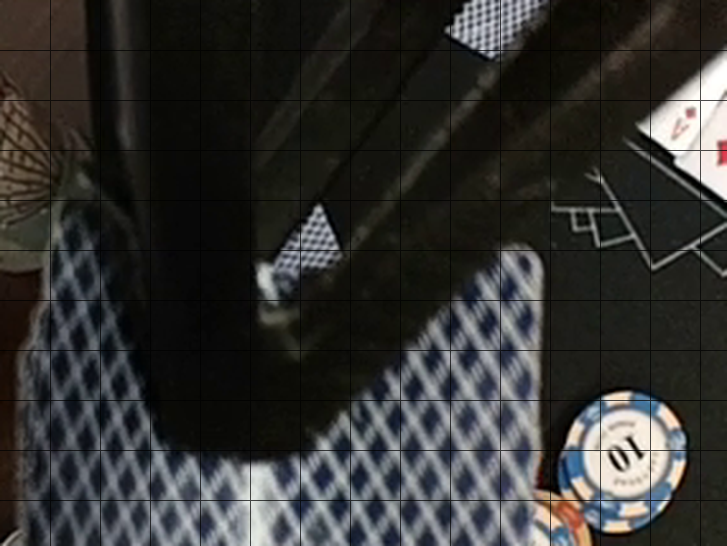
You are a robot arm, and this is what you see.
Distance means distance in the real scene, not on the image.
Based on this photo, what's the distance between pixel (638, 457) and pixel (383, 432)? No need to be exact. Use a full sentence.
A string stretched from pixel (638, 457) to pixel (383, 432) would measure 21 centimeters.
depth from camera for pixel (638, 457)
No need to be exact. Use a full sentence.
Pixel (638, 457) has a depth from the camera of 26 centimeters.
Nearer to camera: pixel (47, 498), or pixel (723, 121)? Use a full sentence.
In the comparison between pixel (47, 498) and pixel (723, 121), the closer to the camera is pixel (47, 498).
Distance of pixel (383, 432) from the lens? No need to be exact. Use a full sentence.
The z-distance from the camera to pixel (383, 432) is 7 centimeters.
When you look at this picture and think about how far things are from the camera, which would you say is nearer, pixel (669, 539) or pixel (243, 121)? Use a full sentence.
Between pixel (669, 539) and pixel (243, 121), the one more in the foreground is pixel (243, 121).
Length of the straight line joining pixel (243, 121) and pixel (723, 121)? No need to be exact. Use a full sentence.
Measured point to point, pixel (243, 121) and pixel (723, 121) are 27 centimeters apart.
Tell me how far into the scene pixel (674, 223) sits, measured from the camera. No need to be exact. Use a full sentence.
From the viewpoint of this photo, pixel (674, 223) is 29 centimeters away.
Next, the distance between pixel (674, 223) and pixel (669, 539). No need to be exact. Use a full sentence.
Pixel (669, 539) lies at a distance from pixel (674, 223) of about 11 centimeters.
